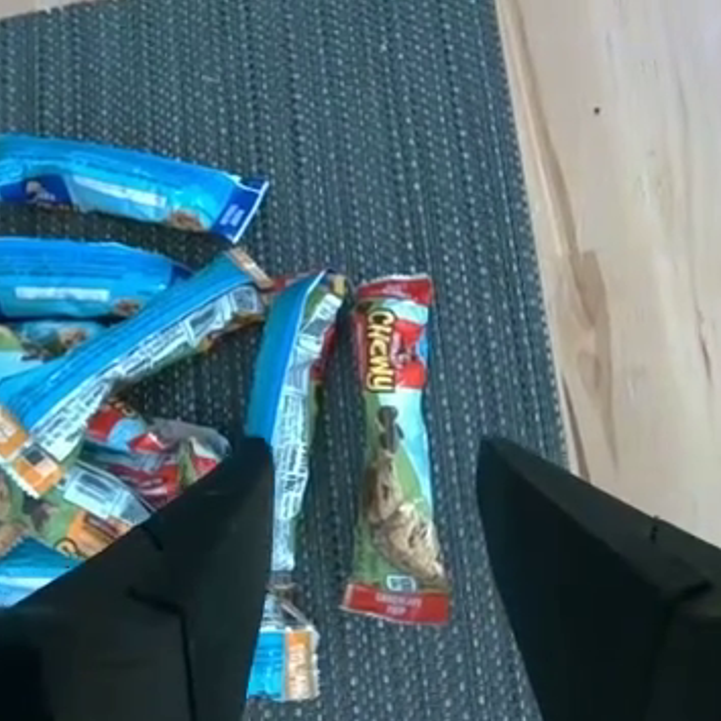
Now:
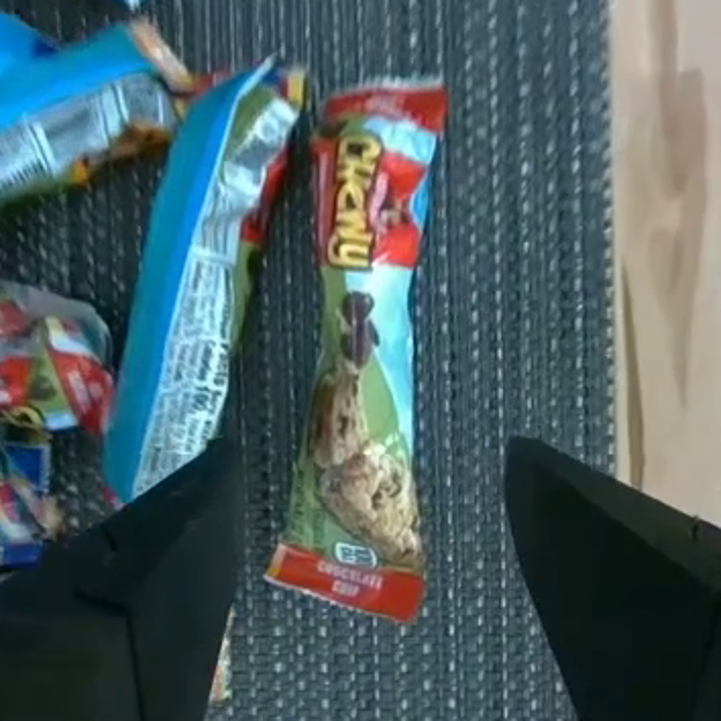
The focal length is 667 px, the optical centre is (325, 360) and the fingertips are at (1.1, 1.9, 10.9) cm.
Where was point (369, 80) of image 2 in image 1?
[383, 274]
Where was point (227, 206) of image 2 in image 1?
[301, 359]
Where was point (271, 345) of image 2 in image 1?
[333, 448]
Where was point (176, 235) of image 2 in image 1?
[272, 378]
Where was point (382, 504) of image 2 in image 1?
[415, 544]
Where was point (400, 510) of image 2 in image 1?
[427, 547]
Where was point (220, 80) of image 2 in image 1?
[291, 281]
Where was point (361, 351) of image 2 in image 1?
[393, 443]
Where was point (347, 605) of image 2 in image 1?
[398, 621]
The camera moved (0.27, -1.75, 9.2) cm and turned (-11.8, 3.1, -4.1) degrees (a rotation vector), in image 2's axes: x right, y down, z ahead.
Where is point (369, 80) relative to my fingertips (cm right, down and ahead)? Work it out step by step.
Match in image 1: (383, 274)
Lens distortion: small
Without the rotation = (383, 274) rotated by (11.8, -3.1, 4.1) degrees = (360, 132)
Shift in y = 132 - 80 = 52 px
Pixels from centre = 132 - 360 = -228 px
Depth = (focal length * move down - pixels from centre * move ahead) / shift = (667 * (-1.75) - (-228) * 9.2) / 52 = (-1167.25 - (-2097.6)) / 52 = 930.35 / 52 = 17.9 cm
Right of the camera = (x - centre x) * depth / focal length = (369 - 325) * 17.9 / 667 = 1.2 cm
Down from the camera = (y - centre y) * depth / focal length = (80 - 360) * 17.9 / 667 = -7.5 cm
From the fingertips = (right, down, depth) - fingertips = (1.2, -7.5, 17.9) - (1.1, 1.9, 10.9) = (0.1, -9.4, 7.0) cm
If I closed now, would that point be between the fingertips? no
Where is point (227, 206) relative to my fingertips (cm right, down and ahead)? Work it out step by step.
Match in image 1: (301, 359)
Lens distortion: small
Without the rotation = (301, 359) rotated by (11.8, -3.1, 4.1) degrees = (269, 216)
Shift in x = 269 - 227 = 42 px
Pixels from centre = 269 - 325 = -56 px
Depth = (focal length * move right - pixels from centre * move ahead) / shift = (667 * 0.27 - (-56) * 9.2) / 42 = (180.09 - (-515.2)) / 42 = 695.29 / 42 = 16.6 cm
Right of the camera = (x - centre x) * depth / focal length = (227 - 325) * 16.6 / 667 = -2.4 cm
Down from the camera = (y - centre y) * depth / focal length = (206 - 360) * 16.6 / 667 = -3.8 cm
From the fingertips = (right, down, depth) - fingertips = (-2.4, -3.8, 16.6) - (1.1, 1.9, 10.9) = (-3.5, -5.7, 5.7) cm
If I closed now, would that point be between the fingertips? no
